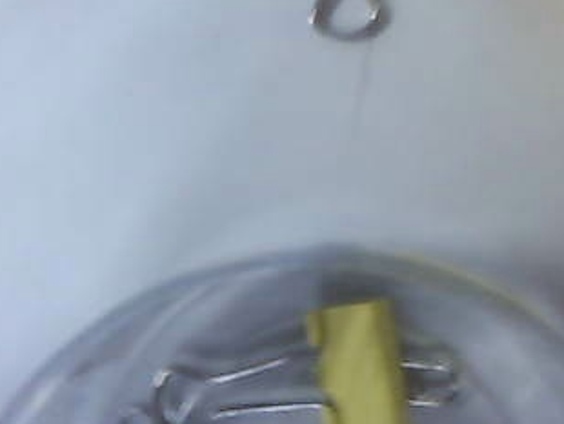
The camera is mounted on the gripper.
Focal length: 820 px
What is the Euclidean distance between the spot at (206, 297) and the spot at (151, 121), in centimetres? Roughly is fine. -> 4 centimetres
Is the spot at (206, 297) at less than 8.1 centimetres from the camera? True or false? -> False
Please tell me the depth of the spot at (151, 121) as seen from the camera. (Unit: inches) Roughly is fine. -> 7 inches
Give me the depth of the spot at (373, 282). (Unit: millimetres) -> 168 millimetres
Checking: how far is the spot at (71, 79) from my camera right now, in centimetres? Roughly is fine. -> 18 centimetres
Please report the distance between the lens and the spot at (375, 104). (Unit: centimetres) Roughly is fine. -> 17 centimetres
